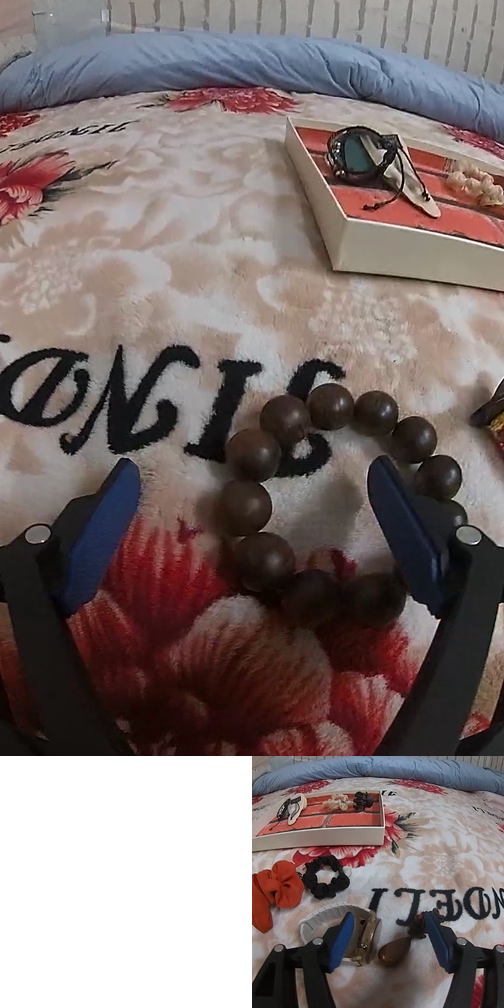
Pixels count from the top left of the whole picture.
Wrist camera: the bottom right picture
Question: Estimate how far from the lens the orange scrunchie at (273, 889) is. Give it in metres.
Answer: The orange scrunchie at (273, 889) sits 0.118 m from the camera.

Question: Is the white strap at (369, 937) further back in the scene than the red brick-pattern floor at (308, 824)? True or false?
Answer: false

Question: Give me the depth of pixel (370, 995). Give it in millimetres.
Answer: In this image, the depth of pixel (370, 995) is roughly 93 mm.

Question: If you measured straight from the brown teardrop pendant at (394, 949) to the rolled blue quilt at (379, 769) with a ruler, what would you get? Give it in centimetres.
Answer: The estimated distance from the rolled blue quilt at (379, 769) to the brown teardrop pendant at (394, 949) is 83.5 cm.

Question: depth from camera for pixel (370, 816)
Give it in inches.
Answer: Measured from the camera, pixel (370, 816) is 11.7 in away.

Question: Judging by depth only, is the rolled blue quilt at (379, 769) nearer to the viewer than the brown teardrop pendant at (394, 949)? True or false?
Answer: false

